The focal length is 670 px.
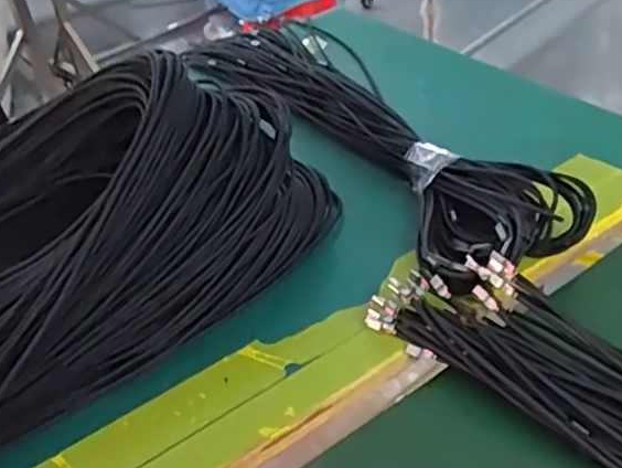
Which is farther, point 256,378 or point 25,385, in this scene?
point 256,378

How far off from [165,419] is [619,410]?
0.311 metres

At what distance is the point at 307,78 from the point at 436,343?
0.406 meters

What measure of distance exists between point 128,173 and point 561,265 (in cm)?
36.1

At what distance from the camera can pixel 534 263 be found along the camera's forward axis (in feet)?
1.842

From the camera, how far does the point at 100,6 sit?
8.458 feet

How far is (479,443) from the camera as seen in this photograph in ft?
1.487

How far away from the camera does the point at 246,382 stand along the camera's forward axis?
49.6 cm

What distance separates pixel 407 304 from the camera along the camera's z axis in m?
0.519

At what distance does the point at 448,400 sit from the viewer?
480 mm

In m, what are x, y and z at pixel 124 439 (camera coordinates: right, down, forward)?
(-0.131, 0.144, 0.467)

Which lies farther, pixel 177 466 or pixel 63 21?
pixel 63 21

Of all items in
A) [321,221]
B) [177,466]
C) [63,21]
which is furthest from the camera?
[63,21]

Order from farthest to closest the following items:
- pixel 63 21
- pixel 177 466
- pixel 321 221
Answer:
pixel 63 21, pixel 321 221, pixel 177 466

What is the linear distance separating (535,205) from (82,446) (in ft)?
1.319

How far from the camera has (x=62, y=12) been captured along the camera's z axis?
243.9 cm

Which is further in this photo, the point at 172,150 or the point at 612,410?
the point at 172,150

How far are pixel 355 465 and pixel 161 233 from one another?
0.704ft

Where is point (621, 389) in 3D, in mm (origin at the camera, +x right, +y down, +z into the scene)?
(214, 107, 464)

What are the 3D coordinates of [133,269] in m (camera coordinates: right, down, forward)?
(-0.128, 0.026, 0.484)

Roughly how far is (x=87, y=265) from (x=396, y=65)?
57.3 centimetres

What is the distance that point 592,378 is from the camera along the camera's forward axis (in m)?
0.474

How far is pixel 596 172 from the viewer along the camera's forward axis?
0.656 meters
